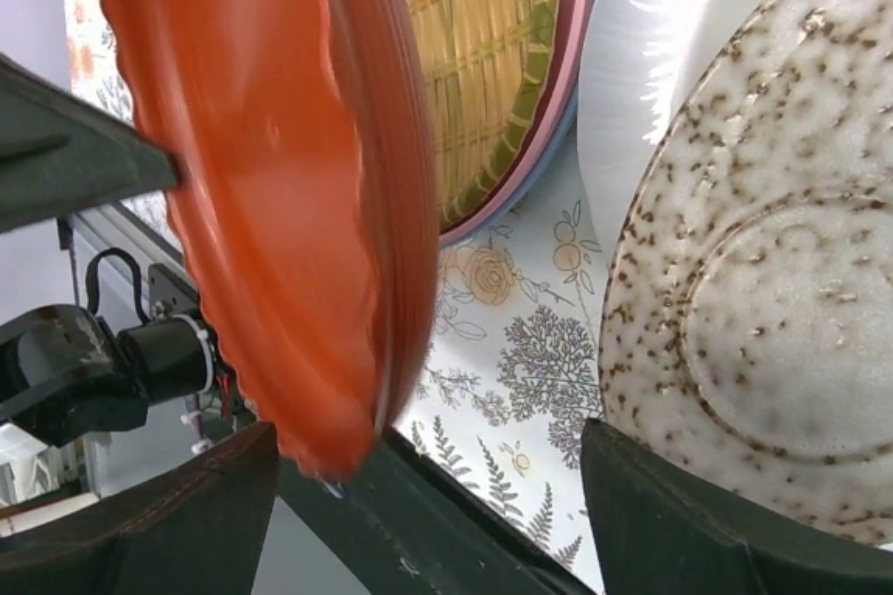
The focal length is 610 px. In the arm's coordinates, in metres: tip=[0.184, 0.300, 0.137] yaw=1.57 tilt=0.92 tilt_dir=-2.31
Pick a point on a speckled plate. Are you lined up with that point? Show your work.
Speckled plate: pixel (767, 334)
Spot straight below the gripper: (655, 337)
Error right in the image ≈ 0.052 m
Error up in the image ≈ 0.022 m
Image right, in the arm's axes = (cos(yaw), sin(yaw)) = (cos(1.57), sin(1.57)) = (0.001, 1.000)
Image up, in the arm's axes = (-sin(yaw), cos(yaw)) = (-1.000, 0.001)
Move = error right × image right + error up × image up = 0.052 × (0.001, 1.000) + 0.022 × (-1.000, 0.001) = (-0.022, 0.052) m
Target = tip + move = (0.184, 0.300) + (-0.022, 0.052) = (0.162, 0.352) m
Length of the move = √((-0.022)² + 0.052²) = 0.056 m
Lined up (within 0.02 m)? 0.056 ≥ 0.02, so no
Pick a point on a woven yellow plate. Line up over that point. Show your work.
Woven yellow plate: pixel (484, 30)
Spot straight below the gripper: (655, 337)
Error right in the image ≈ -0.057 m
Error up in the image ≈ 0.108 m
Image right, in the arm's axes = (cos(yaw), sin(yaw)) = (cos(1.57), sin(1.57)) = (0.001, 1.000)
Image up, in the arm's axes = (-sin(yaw), cos(yaw)) = (-1.000, 0.001)
Move = error right × image right + error up × image up = -0.057 × (0.001, 1.000) + 0.108 × (-1.000, 0.001) = (-0.108, -0.057) m
Target = tip + move = (0.184, 0.300) + (-0.108, -0.057) = (0.076, 0.243) m
Length of the move = √((-0.108)² + (-0.057)²) = 0.122 m
Lined up before the move (within 0.02 m)? 0.122 ≥ 0.02, so no
